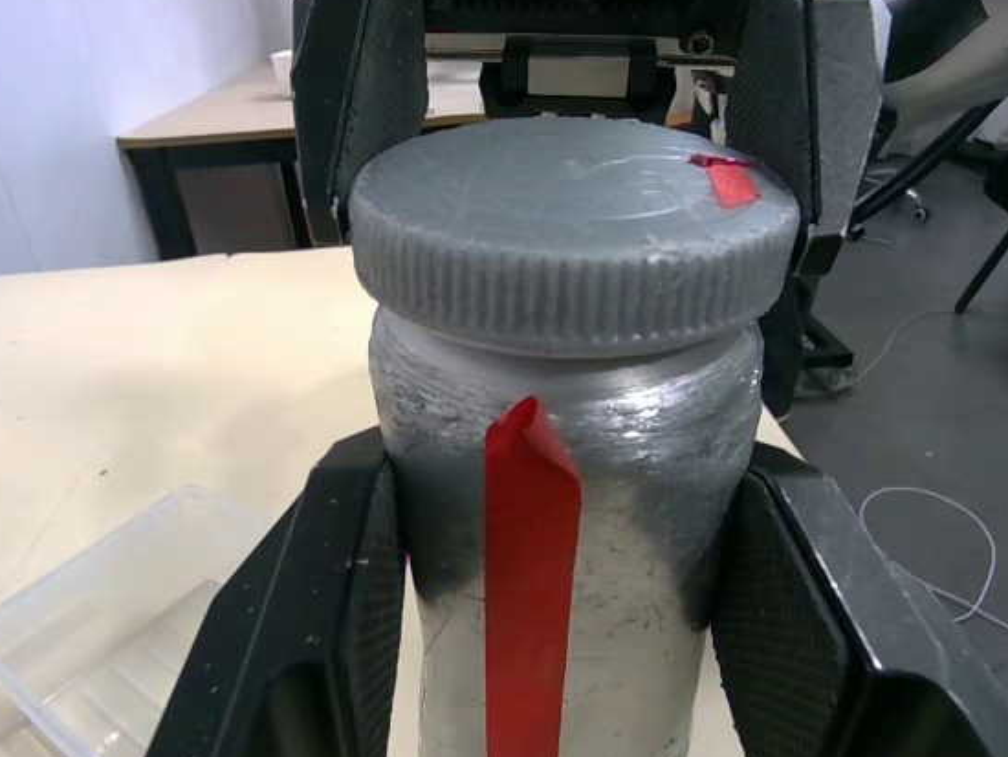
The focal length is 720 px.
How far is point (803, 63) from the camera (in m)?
0.081
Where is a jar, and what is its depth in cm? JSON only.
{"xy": [556, 261], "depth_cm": 6.0}
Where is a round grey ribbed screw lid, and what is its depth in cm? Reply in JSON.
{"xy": [526, 235], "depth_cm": 6.3}
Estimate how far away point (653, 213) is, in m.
0.067
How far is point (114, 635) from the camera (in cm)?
29.5
